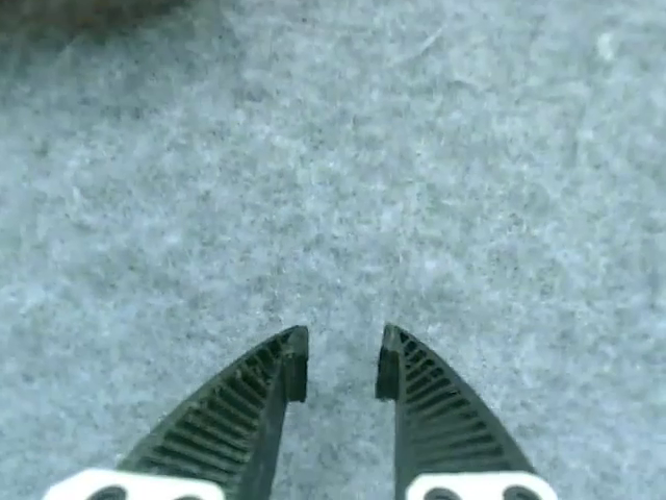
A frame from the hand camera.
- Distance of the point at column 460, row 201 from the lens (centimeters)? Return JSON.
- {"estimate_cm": 14.4}
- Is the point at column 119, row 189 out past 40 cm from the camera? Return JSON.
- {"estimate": false}
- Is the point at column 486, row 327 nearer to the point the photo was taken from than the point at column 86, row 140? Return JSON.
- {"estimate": true}
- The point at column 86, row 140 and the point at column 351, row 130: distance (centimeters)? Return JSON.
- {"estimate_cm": 9.0}
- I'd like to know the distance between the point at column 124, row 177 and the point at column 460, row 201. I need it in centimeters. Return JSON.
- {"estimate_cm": 10.9}
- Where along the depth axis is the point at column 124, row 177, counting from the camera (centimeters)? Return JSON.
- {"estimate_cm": 15.6}
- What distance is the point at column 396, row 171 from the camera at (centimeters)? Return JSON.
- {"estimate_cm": 14.8}
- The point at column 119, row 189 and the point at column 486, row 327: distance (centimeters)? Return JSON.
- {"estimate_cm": 12.5}
